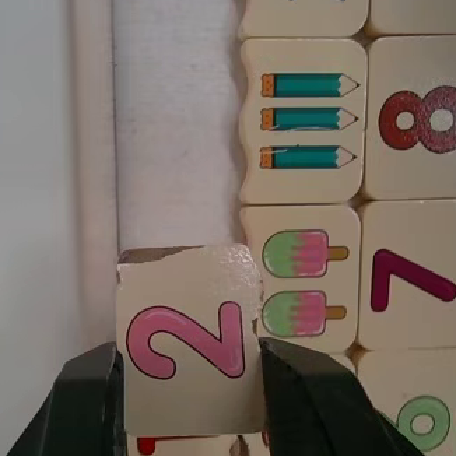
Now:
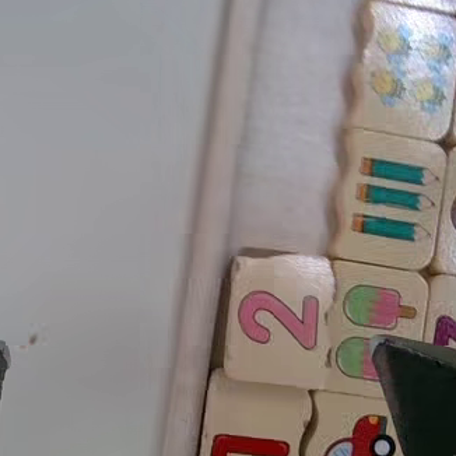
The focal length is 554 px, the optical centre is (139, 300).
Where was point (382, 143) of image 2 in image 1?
[284, 51]
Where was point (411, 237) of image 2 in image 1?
[334, 163]
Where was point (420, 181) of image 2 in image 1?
[337, 91]
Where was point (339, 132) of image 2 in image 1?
[232, 43]
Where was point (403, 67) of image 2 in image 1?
out of view
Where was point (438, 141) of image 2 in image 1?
[354, 36]
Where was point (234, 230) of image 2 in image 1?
[123, 192]
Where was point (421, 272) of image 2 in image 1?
[350, 202]
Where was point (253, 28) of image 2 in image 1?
out of view
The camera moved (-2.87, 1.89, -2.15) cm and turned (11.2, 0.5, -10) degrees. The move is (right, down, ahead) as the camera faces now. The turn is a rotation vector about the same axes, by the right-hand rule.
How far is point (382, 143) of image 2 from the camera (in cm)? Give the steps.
In image 1: (284, 51)
Lens distortion: small
Without the rotation = (284, 51) rotated by (-11.2, -0.5, 10) degrees = (300, 198)
Disparity in x = 300 - 382 = -82 px
Pixels from centre = 300 - 139 = 161 px
Depth = (focal length * move right - pixels from centre * move ahead) / disparity = (554 * (-2.87) - 161 * (-2.15)) / (-82) = (-1589.98 - (-346.15)) / (-82) = -1243.83 / (-82) = 15.2 cm
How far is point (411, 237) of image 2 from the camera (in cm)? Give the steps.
In image 1: (334, 163)
Lens distortion: small
Without the rotation = (334, 163) rotated by (-11.2, -0.5, 10) degrees = (335, 308)
Disparity in x = 335 - 411 = -76 px
Pixels from centre = 335 - 139 = 196 px
Depth = (focal length * move right - pixels from centre * move ahead) / disparity = (554 * (-2.87) - 196 * (-2.15)) / (-76) = (-1589.98 - (-421.4)) / (-76) = -1168.58 / (-76) = 15.4 cm
